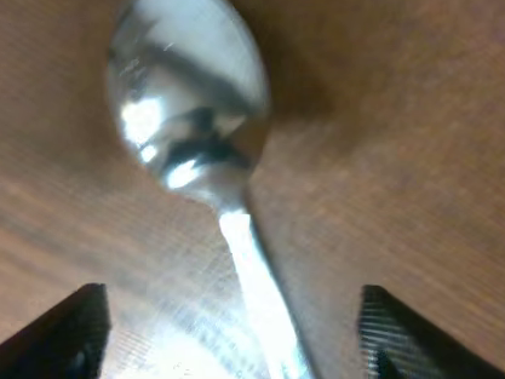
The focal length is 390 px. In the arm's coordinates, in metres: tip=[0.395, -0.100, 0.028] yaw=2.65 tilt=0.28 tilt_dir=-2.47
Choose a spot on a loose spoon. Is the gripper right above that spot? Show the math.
Loose spoon: pixel (190, 87)
Spot straight below the gripper: (216, 244)
Error right in the image ≈ -0.008 m
Error up in the image ≈ 0.051 m
Image right, in the arm's axes = (cos(yaw), sin(yaw)) = (cos(2.65), sin(2.65)) = (-0.882, 0.472)
Image up, in the arm's axes = (-sin(yaw), cos(yaw)) = (-0.472, -0.882)
Move = error right · image right + error up · image up = -0.008 · (-0.882, 0.472) + 0.051 · (-0.472, -0.882) = (-0.017, -0.049) m
Goal = tip + move = (0.395, -0.100) + (-0.017, -0.049) = (0.378, -0.149) m
Distance to move = √((-0.017)² + (-0.049)²) = 0.052 m
Lined up (within 0.02 m)? 0.052 ≥ 0.02, so no
